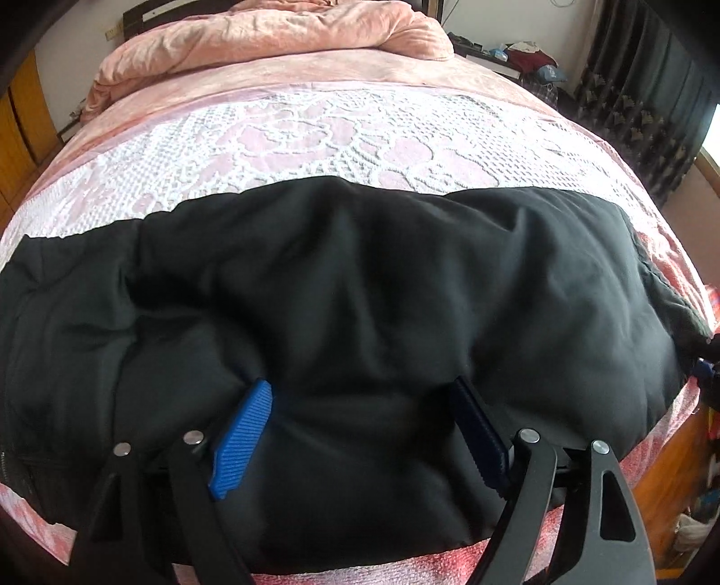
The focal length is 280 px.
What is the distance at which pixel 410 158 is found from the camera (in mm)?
228

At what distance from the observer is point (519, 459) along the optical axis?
64mm

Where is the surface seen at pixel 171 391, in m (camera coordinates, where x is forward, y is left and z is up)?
(0.094, 0.081, -0.037)

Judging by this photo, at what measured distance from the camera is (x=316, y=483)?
8.7cm

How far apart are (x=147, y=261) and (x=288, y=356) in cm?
9.6

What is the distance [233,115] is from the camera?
268 millimetres

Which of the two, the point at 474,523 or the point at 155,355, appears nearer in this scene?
the point at 474,523

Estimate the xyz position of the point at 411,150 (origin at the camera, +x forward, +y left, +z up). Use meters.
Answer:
(0.236, -0.049, 0.150)

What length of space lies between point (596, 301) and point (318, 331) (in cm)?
14.8

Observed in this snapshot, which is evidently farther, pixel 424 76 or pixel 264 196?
pixel 424 76

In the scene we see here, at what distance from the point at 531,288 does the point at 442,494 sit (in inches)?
3.91

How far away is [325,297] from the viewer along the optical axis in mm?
113

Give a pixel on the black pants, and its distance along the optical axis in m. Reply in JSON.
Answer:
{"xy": [360, 293], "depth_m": 0.115}

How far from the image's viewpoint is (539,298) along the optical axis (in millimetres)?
111

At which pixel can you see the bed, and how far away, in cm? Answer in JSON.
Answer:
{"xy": [315, 135], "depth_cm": 24.0}

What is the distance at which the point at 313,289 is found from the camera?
0.11 metres

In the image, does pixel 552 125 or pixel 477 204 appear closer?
pixel 477 204

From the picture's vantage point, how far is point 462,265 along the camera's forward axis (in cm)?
11.6

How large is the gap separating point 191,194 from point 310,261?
161 mm
